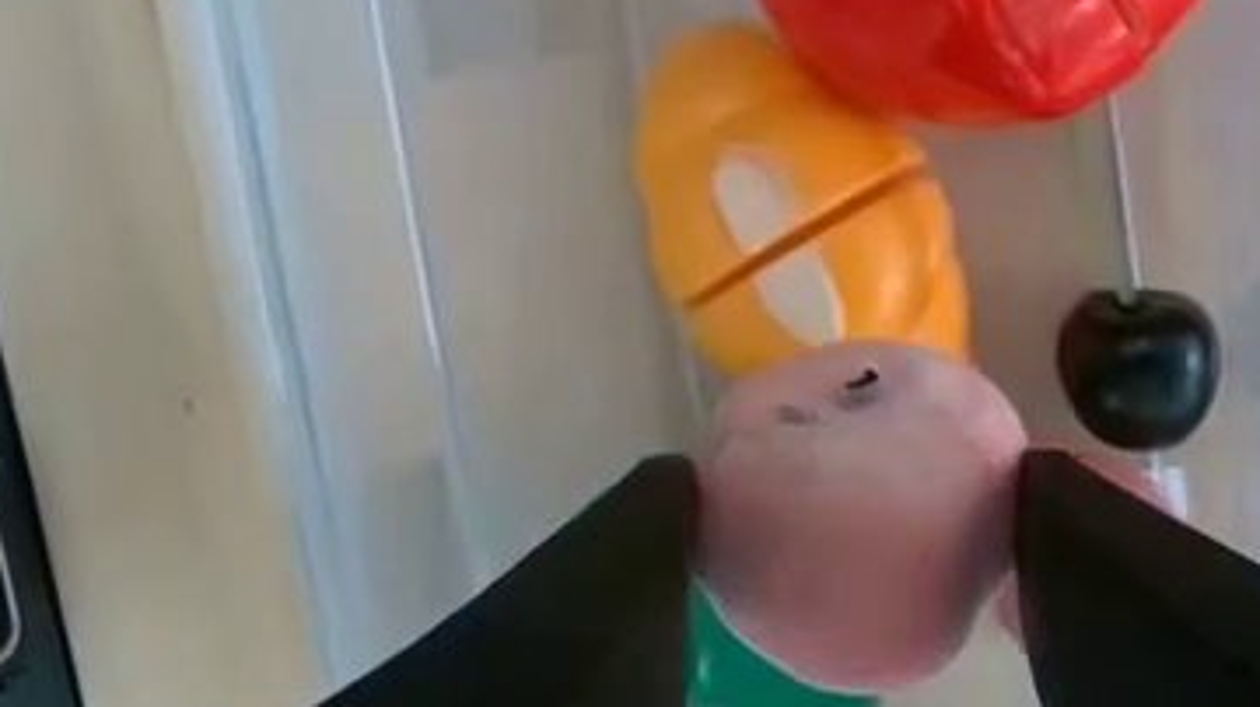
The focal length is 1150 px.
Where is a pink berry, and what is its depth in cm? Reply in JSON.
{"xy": [845, 516], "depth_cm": 10.0}
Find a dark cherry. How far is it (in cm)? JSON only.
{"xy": [1132, 362], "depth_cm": 17.6}
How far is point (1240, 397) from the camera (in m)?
0.188
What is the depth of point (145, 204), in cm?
22.3
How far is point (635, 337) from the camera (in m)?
0.207
